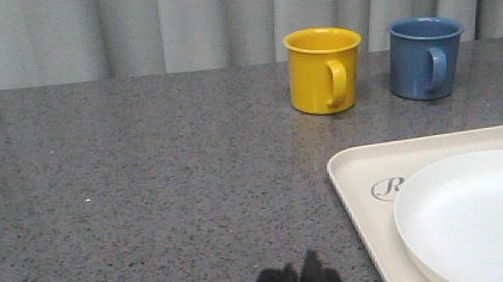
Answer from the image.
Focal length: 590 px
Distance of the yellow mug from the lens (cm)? 55.0
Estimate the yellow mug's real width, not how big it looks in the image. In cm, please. 6.5
